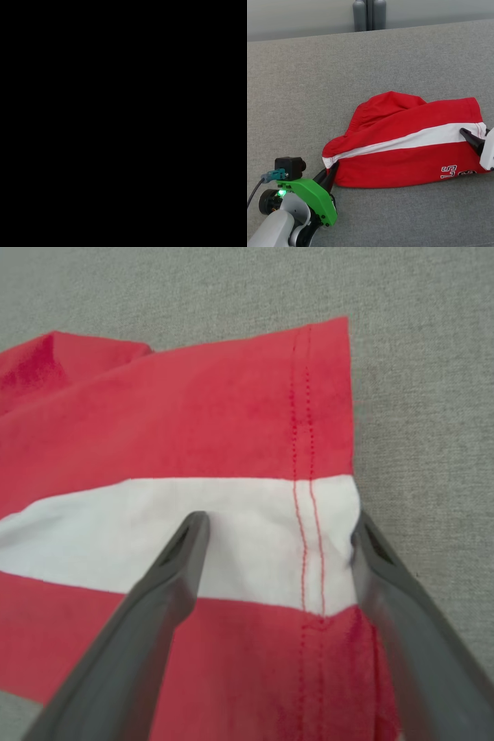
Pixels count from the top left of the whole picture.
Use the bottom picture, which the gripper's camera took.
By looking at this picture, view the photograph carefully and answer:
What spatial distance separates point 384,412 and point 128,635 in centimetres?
13.0

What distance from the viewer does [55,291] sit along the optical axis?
0.252m

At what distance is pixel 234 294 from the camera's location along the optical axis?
190 millimetres

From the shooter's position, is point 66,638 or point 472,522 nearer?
point 472,522

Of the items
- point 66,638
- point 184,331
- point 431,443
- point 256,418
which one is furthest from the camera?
point 184,331

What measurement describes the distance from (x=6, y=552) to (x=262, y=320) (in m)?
0.176

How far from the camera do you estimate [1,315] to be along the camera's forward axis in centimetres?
26.9

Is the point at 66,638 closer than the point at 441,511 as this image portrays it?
No

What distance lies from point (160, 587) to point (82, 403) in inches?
4.33

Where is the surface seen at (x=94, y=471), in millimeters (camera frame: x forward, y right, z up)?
(143, -63, 9)

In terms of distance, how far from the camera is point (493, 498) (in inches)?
4.90

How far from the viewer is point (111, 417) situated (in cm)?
14.8

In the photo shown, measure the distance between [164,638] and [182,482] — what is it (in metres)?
0.061

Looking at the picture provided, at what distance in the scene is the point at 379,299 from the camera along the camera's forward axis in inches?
6.30

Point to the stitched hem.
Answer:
(308,521)

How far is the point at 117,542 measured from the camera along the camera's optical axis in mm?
139

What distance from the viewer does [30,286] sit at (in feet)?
0.883

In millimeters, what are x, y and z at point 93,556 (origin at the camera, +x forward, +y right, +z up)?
(146, -65, -27)
